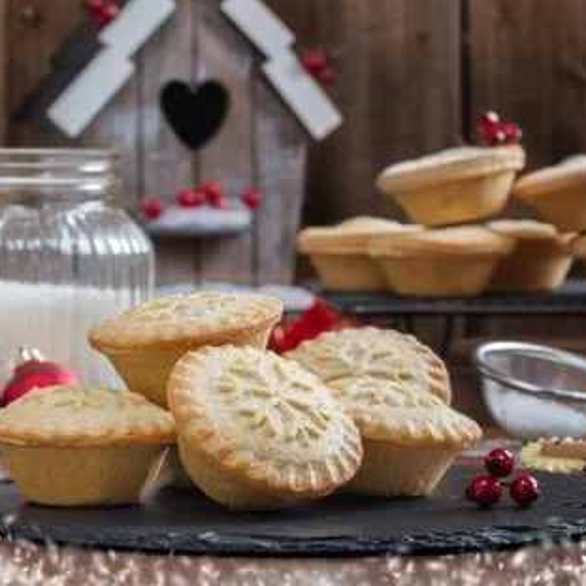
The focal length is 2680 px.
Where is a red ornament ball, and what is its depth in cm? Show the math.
Location: (36, 379)
Edge pixels: (2, 390), (72, 370)
Apparent span = √((72 − 2)² + (390 − 370)²) = 73 px
Real span ≈ 3.1 cm
Distance from the camera = focal length × real span ÷ apparent span = 2680 × 3.1 ÷ 73 = 113.8 cm
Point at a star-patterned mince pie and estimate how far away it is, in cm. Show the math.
Location: (259, 428)
Edge pixels: (170, 381), (349, 477)
Apparent span = √((349 − 170)² + (477 − 381)²) = 203 px
Real span ≈ 7.1 cm
Distance from the camera = focal length × real span ÷ apparent span = 2680 × 7.1 ÷ 203 = 93.7 cm
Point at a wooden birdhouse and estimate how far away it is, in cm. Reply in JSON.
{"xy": [193, 108], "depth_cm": 136.4}
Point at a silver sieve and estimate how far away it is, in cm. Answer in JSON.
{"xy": [553, 390], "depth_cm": 113.7}
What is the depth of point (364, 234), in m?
1.28
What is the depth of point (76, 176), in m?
1.21
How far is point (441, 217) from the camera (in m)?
1.29
